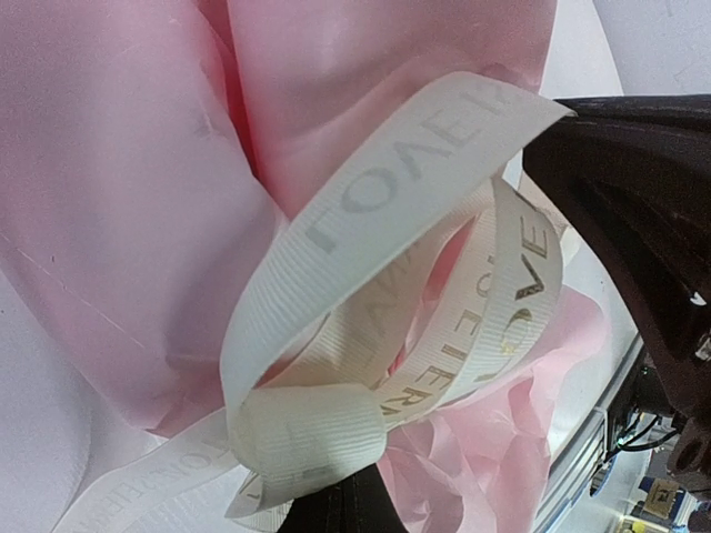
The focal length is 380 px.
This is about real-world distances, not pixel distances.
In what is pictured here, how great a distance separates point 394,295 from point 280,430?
0.037 m

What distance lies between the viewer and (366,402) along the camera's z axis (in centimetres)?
6.7

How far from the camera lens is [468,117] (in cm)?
6.5

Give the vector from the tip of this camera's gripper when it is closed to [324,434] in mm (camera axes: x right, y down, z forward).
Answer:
(-4, -21, -33)

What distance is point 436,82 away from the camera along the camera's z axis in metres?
0.074

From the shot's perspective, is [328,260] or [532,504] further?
[532,504]

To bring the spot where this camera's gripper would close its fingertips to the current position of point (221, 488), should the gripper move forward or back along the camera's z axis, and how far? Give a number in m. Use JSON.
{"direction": "forward", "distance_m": 0.041}

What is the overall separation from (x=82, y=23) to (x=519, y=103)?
84 mm

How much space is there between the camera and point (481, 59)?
8.2 centimetres

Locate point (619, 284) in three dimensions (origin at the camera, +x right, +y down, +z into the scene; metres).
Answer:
(0.065, 0.006, 0.074)

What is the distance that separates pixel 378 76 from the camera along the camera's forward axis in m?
0.069

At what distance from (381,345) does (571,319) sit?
12.9 cm

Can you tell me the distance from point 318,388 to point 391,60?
66 millimetres

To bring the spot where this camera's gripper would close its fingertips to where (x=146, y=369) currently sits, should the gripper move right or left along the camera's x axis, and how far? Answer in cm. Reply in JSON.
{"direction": "left", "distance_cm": 4.2}

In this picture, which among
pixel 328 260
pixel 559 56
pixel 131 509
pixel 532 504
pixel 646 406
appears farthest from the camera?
pixel 646 406

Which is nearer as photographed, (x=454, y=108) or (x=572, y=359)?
(x=454, y=108)

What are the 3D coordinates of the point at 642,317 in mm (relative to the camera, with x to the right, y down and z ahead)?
(70, 14, 70)

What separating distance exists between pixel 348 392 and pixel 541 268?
45 millimetres

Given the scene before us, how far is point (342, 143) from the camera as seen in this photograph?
0.242 ft

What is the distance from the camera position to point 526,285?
66 mm

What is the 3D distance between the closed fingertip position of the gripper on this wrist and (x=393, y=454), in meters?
0.020

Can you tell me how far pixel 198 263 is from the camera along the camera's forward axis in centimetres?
6.5

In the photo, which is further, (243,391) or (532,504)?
(532,504)

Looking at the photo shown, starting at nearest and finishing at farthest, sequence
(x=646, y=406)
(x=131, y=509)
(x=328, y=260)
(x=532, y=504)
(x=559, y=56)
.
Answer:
(x=328, y=260), (x=131, y=509), (x=532, y=504), (x=559, y=56), (x=646, y=406)

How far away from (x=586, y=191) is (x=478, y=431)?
144 mm

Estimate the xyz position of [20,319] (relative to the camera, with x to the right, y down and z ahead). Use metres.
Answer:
(-0.113, 0.021, 0.097)

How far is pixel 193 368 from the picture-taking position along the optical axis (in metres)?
0.072
